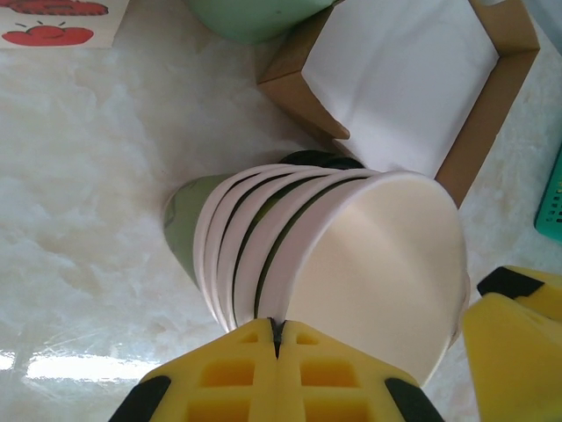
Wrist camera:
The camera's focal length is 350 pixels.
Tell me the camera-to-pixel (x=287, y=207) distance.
106 millimetres

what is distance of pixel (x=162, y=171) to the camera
239 millimetres

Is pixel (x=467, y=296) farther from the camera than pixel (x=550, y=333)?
Yes

